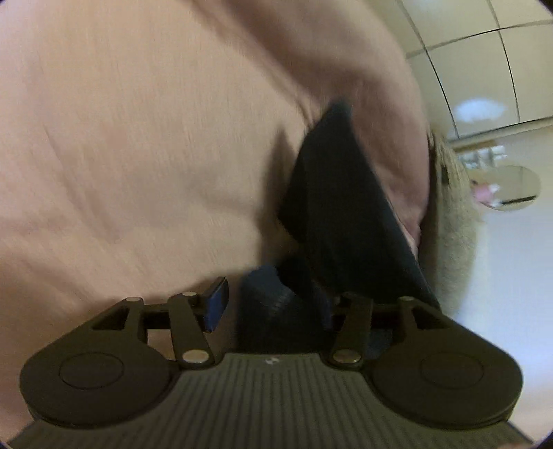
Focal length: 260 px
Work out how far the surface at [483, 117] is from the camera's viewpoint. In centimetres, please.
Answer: Roughly 132.6 centimetres.
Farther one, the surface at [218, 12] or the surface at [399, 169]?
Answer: The surface at [399, 169].
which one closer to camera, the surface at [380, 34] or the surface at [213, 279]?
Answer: The surface at [213, 279].
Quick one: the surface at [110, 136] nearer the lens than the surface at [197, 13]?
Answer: Yes.
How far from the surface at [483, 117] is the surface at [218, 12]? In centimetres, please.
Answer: Roughly 208.5 centimetres.
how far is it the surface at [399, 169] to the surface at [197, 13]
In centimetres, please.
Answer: Roughly 30.1 centimetres.
